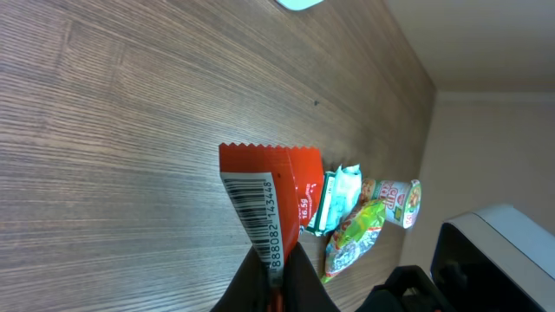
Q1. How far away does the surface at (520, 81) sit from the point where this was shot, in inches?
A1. Approximately 28.7 in.

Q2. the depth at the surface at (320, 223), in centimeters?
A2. Looks like 43.1 cm.

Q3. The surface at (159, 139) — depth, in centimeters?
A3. Depth: 26.2 cm.

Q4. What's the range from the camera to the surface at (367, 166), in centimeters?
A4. It's roughly 60.2 cm from the lens.

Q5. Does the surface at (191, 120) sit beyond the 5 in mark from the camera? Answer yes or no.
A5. Yes

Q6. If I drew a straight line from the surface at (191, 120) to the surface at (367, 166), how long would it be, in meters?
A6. I'd say 0.428 m.

